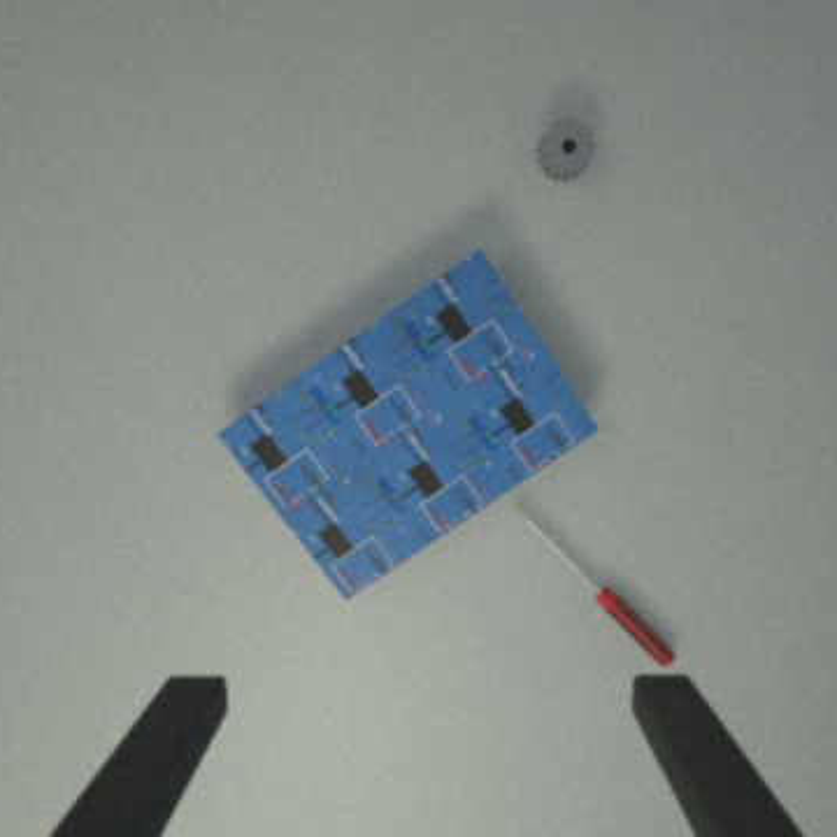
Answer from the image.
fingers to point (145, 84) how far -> Roughly 15.1 inches.
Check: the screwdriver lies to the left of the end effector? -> no
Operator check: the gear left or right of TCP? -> The answer is right.
